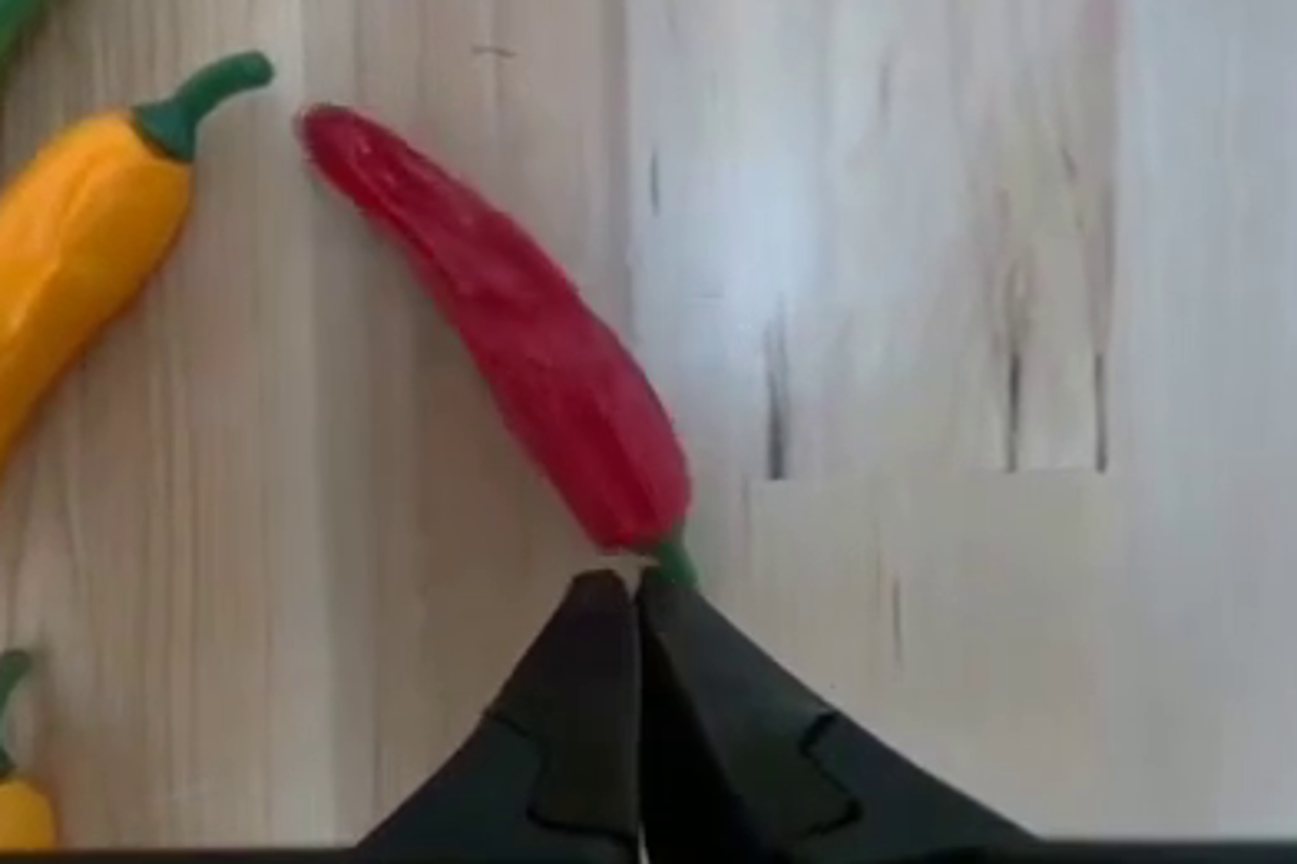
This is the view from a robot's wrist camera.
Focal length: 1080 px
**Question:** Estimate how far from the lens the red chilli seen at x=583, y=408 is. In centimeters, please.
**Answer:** ~10.5 centimeters

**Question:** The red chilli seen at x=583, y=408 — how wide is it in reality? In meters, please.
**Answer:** ~0.012 meters

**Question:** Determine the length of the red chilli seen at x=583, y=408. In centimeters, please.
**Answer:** ~5.4 centimeters

